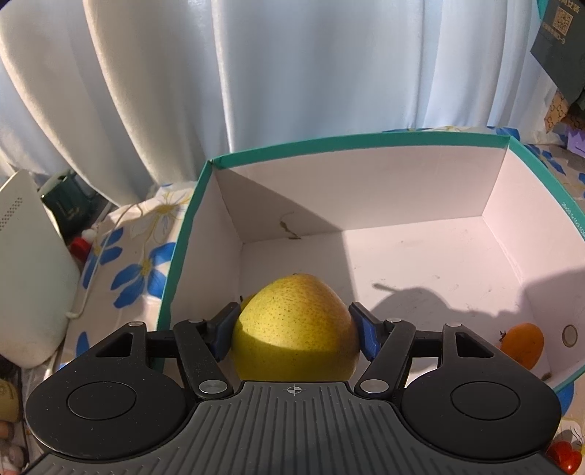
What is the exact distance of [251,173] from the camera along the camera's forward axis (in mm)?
220

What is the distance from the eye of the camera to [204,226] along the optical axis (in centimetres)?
19.1

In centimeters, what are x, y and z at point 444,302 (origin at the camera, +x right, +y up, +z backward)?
(13.2, -5.3, -21.0)

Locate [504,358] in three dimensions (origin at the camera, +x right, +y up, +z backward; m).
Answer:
(0.066, -0.037, -0.060)

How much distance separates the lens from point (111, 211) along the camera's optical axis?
1.256ft

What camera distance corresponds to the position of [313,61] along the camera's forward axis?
31.3 cm

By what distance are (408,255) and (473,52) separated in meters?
0.383

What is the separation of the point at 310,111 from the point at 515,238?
32.0 cm

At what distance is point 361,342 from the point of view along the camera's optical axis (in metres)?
0.113

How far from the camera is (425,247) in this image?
0.250m

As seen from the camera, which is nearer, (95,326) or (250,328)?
(250,328)

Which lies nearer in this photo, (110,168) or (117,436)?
(117,436)

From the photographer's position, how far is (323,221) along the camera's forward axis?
0.268m

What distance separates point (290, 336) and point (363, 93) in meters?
0.393

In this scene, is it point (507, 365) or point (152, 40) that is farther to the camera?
point (152, 40)

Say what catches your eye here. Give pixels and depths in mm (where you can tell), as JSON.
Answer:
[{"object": "small orange fruit", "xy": [523, 344]}, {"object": "dark mug", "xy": [64, 201], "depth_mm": 325}, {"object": "yellow pear", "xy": [293, 329], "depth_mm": 101}]

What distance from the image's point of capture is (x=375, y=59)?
32.5 cm

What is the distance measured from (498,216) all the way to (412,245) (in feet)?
0.359
